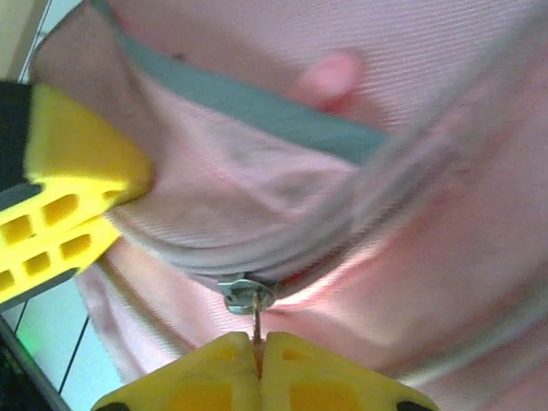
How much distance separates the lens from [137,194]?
0.13 metres

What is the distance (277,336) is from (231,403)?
0.074ft

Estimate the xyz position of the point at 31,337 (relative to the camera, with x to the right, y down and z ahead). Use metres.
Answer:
(-0.227, 0.123, 0.389)

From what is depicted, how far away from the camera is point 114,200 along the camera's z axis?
124 mm

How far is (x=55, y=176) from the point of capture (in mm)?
100

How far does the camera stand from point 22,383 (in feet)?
1.21

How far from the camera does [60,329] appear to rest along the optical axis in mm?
366

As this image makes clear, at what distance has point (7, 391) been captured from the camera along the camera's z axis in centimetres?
37.4

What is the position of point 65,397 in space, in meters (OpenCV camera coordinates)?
(-0.170, 0.157, 0.343)

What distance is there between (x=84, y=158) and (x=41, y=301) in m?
0.34

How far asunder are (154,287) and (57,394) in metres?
0.28

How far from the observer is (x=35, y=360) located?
1.242ft

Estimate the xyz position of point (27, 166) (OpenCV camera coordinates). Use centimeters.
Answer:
(-5.8, -0.9, 9.8)

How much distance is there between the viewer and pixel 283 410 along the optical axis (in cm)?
6.2

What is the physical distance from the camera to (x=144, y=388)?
0.222 ft

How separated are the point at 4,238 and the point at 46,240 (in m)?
0.01

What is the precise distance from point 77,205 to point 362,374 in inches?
3.34
